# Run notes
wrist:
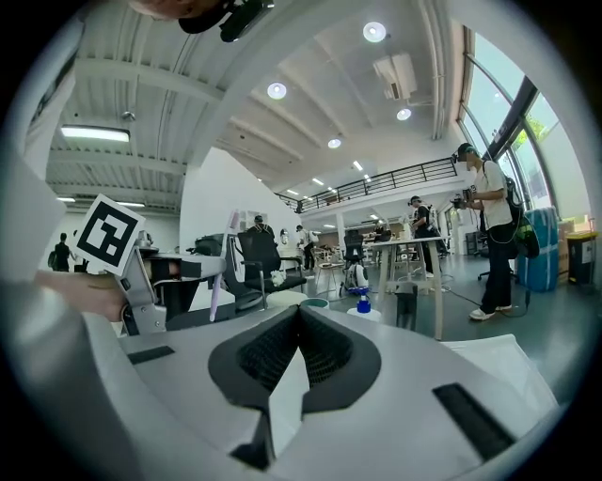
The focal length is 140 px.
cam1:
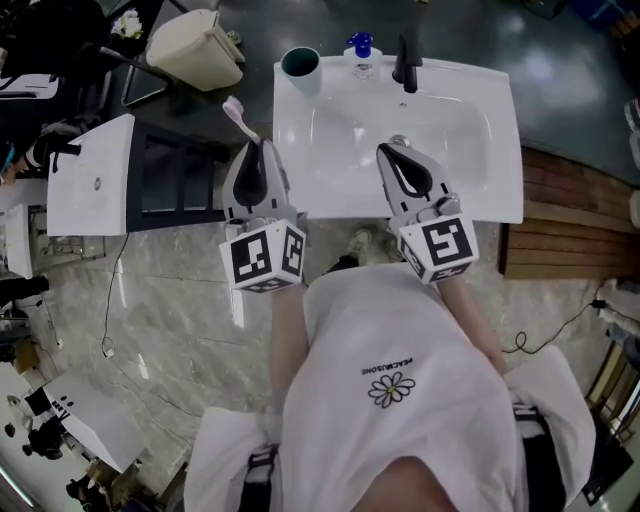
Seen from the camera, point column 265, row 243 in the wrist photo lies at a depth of 1.68 m.
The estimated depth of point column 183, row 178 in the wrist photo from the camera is 2.45 m.
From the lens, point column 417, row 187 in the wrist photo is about 4.04 m away.
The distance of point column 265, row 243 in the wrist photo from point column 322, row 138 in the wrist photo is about 6.43 m.
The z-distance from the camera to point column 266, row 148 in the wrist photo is 6.00 m.
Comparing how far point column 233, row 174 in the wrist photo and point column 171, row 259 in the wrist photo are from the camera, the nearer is point column 171, row 259 in the wrist photo.
